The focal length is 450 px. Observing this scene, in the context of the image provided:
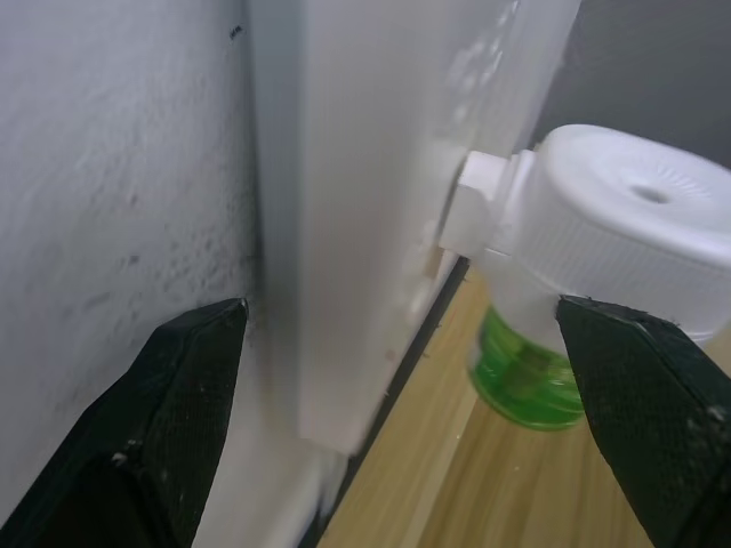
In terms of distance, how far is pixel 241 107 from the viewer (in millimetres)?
80

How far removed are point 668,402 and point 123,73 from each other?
9.1cm

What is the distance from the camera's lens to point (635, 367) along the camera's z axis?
7.2 centimetres

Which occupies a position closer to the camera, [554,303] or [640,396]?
[640,396]

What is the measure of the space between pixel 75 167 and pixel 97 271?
0.058 ft

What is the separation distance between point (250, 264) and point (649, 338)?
77 millimetres

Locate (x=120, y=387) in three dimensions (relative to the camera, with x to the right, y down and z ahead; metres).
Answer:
(-0.035, 0.017, 0.065)

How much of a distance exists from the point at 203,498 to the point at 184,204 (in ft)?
0.164

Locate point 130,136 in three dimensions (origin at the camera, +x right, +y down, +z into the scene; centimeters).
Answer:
(-3.5, -2.0, 6.7)

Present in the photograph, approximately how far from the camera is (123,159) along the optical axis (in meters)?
0.067

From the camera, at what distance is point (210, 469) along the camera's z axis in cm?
7.7

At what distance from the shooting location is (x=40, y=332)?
6.8 cm

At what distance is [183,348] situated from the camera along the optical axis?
7.0cm

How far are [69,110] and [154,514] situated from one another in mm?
55

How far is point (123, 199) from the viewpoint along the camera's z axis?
70mm

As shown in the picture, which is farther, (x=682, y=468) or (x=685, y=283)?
(x=685, y=283)

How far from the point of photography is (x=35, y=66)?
5.4cm

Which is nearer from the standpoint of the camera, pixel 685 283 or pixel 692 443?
pixel 692 443

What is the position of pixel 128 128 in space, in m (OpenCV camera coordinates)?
(-0.035, -0.021, 0.066)

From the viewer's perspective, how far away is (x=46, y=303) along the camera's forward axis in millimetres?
67

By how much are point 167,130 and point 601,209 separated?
0.086 metres
